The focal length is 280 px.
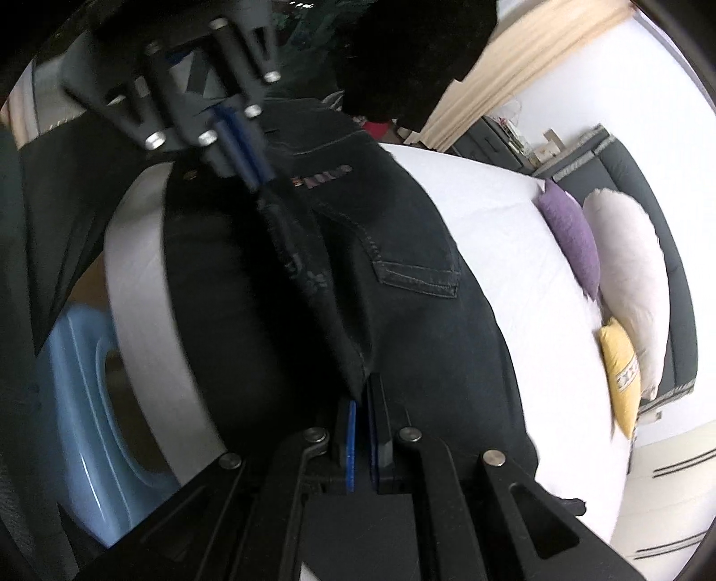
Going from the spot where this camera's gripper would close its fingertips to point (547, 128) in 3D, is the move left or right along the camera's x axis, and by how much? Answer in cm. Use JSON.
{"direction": "right", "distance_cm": 163.7}

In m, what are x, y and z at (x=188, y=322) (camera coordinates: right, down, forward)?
(-0.100, 0.009, 0.141)

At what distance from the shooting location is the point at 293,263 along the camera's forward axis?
0.13m

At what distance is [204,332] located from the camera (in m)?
0.14

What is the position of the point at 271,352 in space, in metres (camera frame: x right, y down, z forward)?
(-0.048, 0.026, 0.149)

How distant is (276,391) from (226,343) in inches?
1.59

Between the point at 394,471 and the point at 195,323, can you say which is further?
the point at 195,323

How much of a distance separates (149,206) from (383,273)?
18.6 centimetres

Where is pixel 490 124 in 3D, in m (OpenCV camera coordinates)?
(1.044, -1.444, 1.628)

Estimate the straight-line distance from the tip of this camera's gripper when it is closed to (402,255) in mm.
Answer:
96

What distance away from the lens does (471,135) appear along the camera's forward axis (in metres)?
1.72

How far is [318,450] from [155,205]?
0.671ft

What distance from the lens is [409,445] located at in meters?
0.07

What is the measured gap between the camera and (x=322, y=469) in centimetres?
6.8

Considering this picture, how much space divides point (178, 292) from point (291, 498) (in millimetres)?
142

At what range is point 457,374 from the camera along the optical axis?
17.8 cm

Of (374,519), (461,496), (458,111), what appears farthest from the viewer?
(458,111)

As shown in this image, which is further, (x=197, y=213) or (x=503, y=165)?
(x=503, y=165)

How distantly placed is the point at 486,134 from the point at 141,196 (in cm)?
226.0

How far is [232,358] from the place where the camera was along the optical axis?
0.14 m

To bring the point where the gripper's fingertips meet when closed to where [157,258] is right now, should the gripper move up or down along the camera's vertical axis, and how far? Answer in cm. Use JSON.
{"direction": "up", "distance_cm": 6.9}

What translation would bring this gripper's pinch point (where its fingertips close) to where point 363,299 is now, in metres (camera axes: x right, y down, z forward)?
(0.002, -0.041, 0.030)

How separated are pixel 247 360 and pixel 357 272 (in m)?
0.08

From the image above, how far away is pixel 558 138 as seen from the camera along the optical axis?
156.0 centimetres

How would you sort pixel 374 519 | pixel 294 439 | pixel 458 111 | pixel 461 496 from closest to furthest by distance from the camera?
pixel 461 496 < pixel 294 439 < pixel 374 519 < pixel 458 111

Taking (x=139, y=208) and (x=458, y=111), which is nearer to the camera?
(x=139, y=208)

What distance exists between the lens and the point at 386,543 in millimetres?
122
